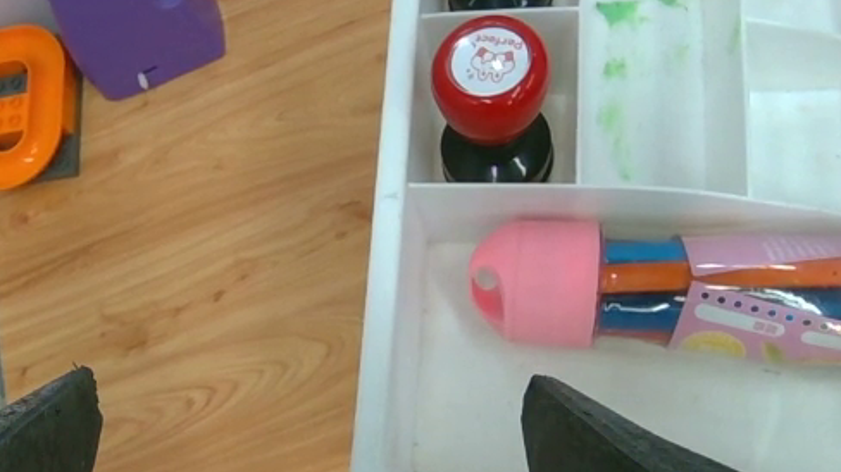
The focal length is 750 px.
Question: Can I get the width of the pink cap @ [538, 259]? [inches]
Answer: 1.6 inches

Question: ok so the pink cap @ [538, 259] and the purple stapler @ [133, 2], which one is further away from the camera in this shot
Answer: the purple stapler

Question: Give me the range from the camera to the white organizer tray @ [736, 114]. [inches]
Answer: 9.6 inches

